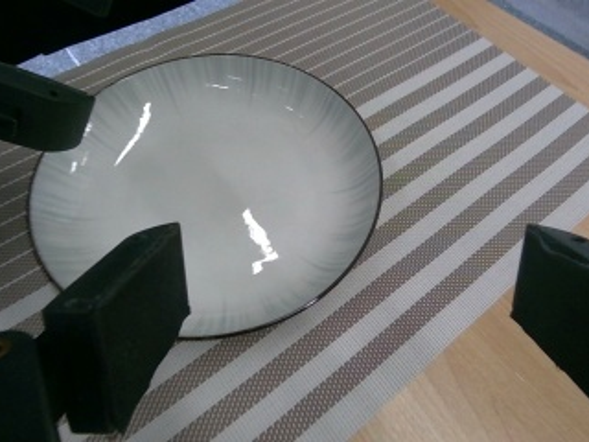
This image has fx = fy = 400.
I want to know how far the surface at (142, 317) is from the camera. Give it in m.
0.076
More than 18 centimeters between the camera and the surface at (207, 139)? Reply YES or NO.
YES
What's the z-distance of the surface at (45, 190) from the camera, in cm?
20.8
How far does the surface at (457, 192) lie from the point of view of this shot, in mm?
241
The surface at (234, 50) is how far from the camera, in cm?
30.5
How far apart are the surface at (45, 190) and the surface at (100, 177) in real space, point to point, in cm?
3.2
